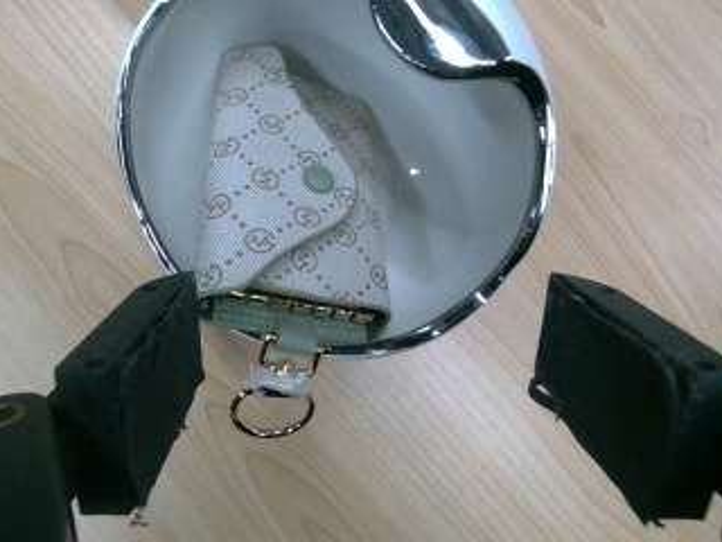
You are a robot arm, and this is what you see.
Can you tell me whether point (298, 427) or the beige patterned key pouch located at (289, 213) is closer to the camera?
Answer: The beige patterned key pouch located at (289, 213).
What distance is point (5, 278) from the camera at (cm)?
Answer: 20.6 cm.
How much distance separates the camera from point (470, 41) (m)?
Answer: 0.123 m.
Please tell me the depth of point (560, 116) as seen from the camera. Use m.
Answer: 0.260 m.
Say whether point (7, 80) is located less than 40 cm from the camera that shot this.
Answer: Yep.
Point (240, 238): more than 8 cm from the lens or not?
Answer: Yep.
